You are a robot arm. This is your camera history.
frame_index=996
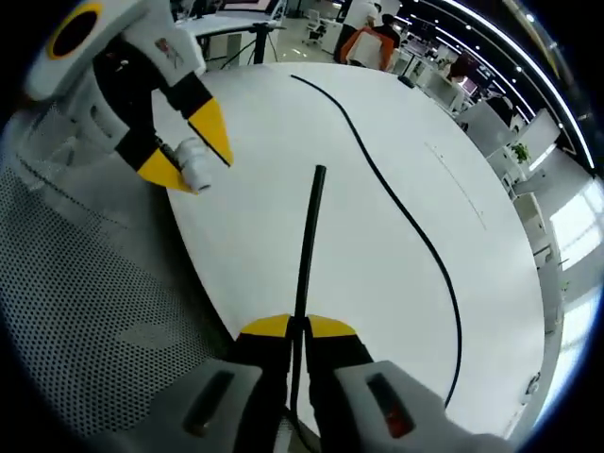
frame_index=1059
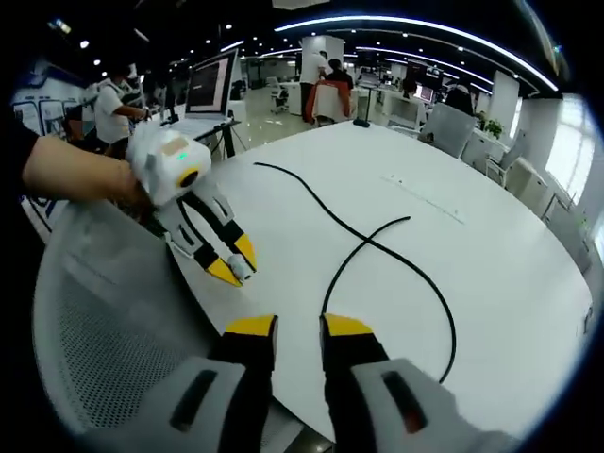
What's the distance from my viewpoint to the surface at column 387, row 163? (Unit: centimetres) 64.8
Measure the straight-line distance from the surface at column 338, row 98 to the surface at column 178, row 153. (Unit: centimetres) 308.2
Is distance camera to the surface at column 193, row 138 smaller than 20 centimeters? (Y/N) N.
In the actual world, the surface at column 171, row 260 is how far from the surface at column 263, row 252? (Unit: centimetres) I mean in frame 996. 10.6
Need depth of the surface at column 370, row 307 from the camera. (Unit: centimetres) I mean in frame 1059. 28.7
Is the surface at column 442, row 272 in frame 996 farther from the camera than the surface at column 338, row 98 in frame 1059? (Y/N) N.
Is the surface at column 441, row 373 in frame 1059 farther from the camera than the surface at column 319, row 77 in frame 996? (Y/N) N.
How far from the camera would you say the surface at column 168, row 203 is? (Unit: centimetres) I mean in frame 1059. 17.5
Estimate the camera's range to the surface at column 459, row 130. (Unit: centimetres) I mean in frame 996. 68.1
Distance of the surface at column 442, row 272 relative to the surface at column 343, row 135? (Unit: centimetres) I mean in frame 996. 29.9
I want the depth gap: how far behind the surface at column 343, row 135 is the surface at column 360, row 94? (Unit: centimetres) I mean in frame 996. 12.4
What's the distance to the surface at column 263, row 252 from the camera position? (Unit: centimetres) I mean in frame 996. 21.3
